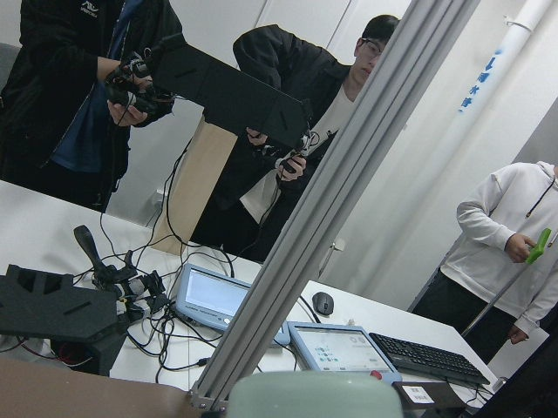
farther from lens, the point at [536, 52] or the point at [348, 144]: The point at [536, 52].
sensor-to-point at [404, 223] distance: 249.9 centimetres.
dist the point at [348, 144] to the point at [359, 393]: 39.3 centimetres.
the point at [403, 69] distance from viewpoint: 45.7 centimetres.
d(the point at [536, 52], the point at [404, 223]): 114.2 centimetres.
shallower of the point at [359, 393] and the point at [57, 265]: The point at [359, 393].
